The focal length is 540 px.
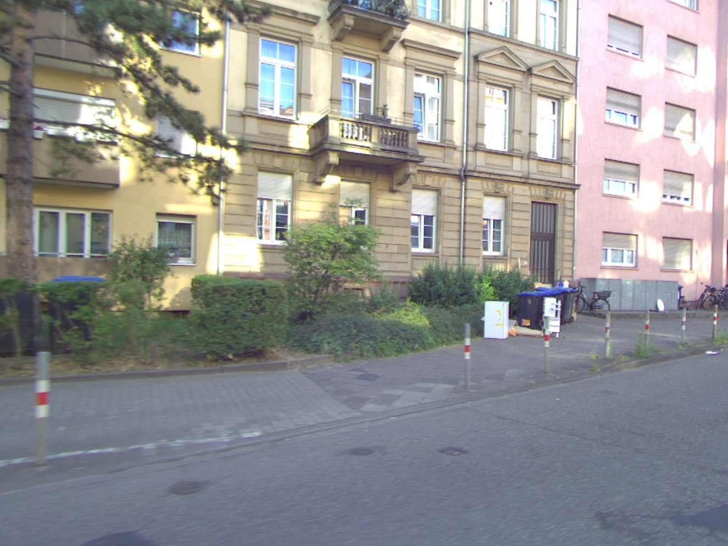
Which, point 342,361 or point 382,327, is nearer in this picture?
point 342,361

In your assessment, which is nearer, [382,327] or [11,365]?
[11,365]

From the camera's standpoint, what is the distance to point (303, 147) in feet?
53.1

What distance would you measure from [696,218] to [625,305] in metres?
7.13

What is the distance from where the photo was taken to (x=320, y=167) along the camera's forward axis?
1588cm

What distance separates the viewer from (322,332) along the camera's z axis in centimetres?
976

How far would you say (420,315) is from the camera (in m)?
12.0

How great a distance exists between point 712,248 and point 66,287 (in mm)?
26857

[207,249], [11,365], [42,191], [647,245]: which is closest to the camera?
[11,365]

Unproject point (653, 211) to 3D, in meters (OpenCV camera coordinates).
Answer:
(12.75, -2.62, 23.32)

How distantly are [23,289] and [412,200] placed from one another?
1284 cm

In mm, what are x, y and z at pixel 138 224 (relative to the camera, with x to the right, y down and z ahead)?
(-5924, -1230, 14366)

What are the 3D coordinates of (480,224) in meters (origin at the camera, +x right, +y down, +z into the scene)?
(4.63, -1.87, 21.32)

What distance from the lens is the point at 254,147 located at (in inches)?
617

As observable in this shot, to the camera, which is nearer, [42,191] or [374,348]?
[374,348]

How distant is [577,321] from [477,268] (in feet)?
11.3

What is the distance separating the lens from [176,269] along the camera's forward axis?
14795 mm

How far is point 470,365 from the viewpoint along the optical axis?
361 inches

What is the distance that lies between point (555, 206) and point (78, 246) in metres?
16.3

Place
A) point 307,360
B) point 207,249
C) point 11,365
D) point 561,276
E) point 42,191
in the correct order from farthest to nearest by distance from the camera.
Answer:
point 561,276 > point 207,249 > point 42,191 > point 307,360 > point 11,365

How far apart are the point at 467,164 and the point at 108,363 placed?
1395 centimetres

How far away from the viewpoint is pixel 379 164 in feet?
57.0

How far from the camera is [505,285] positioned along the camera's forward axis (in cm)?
1674
